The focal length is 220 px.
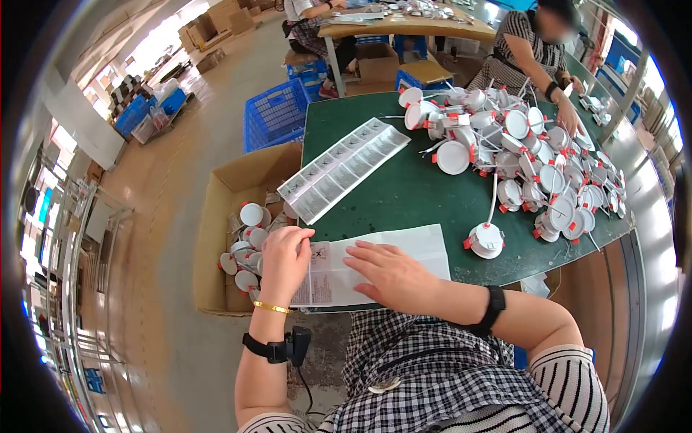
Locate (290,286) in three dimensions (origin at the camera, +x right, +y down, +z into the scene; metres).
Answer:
(-0.094, 0.103, 0.309)

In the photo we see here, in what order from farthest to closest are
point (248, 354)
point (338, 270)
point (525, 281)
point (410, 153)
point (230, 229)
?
point (525, 281) → point (230, 229) → point (410, 153) → point (338, 270) → point (248, 354)

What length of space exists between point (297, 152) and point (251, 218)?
24.5 centimetres

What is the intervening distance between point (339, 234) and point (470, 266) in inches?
10.26

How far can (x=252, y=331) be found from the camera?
0.274 metres

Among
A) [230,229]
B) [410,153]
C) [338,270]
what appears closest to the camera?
[338,270]

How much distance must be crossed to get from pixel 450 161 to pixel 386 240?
0.223m

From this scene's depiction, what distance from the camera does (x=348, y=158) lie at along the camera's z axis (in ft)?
1.627

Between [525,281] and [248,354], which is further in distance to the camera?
[525,281]

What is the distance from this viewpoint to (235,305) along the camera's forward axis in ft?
1.902

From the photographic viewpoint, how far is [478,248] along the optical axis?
35.8 centimetres

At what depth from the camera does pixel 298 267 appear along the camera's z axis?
0.325 m

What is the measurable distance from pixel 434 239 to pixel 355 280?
0.162m

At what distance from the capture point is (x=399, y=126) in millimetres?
525

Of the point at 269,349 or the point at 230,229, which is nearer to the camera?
the point at 269,349

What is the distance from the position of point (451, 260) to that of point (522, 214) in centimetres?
20.9

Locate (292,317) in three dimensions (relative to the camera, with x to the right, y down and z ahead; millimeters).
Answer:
(-328, 536, 1069)

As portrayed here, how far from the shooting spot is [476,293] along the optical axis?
0.805ft

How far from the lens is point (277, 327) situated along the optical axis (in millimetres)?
282

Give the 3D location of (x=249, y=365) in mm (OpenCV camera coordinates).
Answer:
(-151, 213, 239)

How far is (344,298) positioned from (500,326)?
26.3 centimetres

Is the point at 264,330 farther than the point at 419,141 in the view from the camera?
No

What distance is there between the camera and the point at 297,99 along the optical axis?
1538 mm
